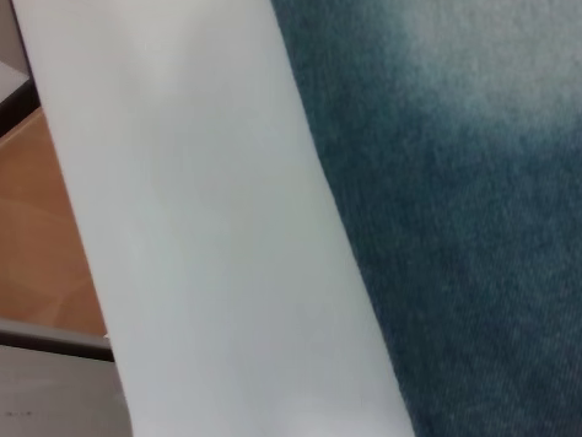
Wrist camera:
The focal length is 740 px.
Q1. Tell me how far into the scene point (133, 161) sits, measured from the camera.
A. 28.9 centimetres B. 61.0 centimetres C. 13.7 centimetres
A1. A

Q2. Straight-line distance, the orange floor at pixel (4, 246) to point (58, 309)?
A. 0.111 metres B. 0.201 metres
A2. B

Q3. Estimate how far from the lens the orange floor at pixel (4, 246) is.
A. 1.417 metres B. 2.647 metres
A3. A

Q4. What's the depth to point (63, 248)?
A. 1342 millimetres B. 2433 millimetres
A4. A

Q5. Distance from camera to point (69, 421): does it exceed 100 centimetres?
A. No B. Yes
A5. A

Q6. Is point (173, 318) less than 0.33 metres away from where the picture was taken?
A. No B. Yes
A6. B

